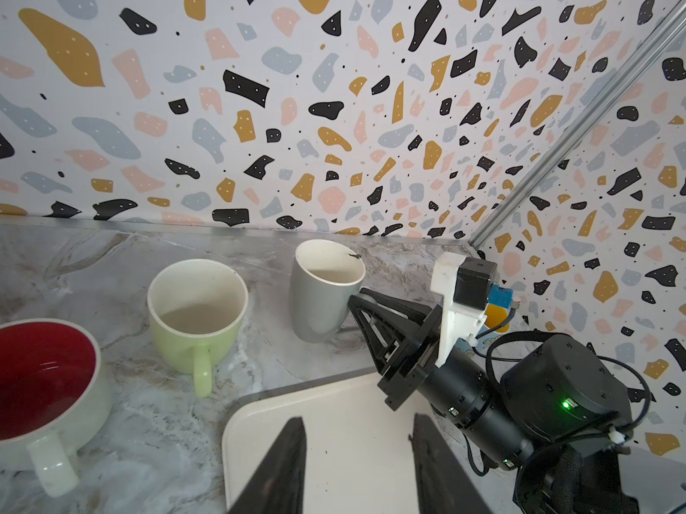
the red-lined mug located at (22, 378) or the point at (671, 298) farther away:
point at (671, 298)
